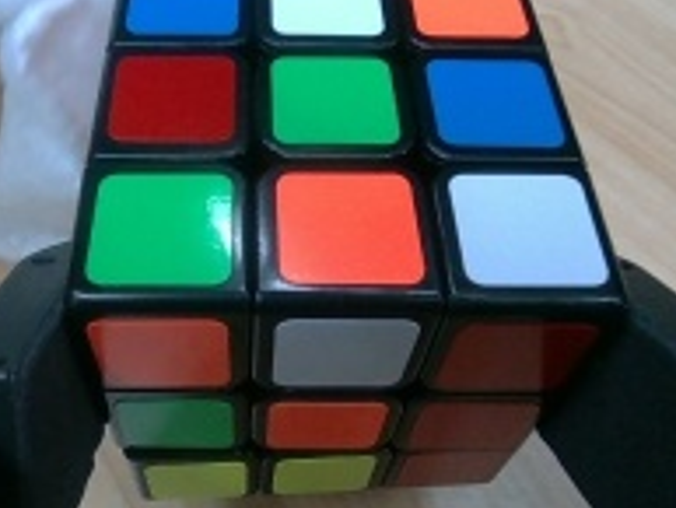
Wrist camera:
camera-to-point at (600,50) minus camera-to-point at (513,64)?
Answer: 136 millimetres
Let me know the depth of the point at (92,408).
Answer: 78 millimetres
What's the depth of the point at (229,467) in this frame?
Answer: 94 millimetres
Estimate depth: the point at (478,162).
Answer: 78 millimetres
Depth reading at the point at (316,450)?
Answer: 91 millimetres
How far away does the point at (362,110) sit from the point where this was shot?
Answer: 81 millimetres
